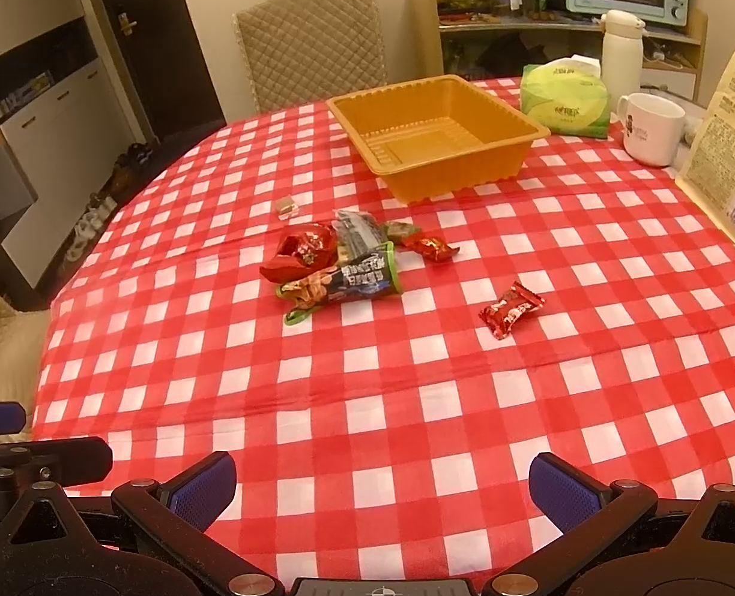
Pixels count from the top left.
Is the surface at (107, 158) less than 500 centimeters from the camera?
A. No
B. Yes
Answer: B.
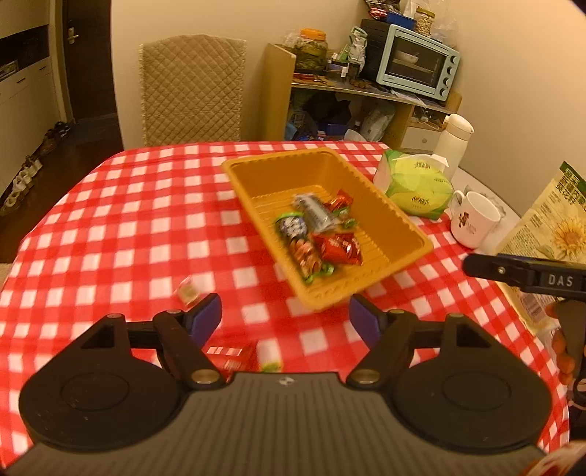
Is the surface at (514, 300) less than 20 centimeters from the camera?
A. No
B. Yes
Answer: A.
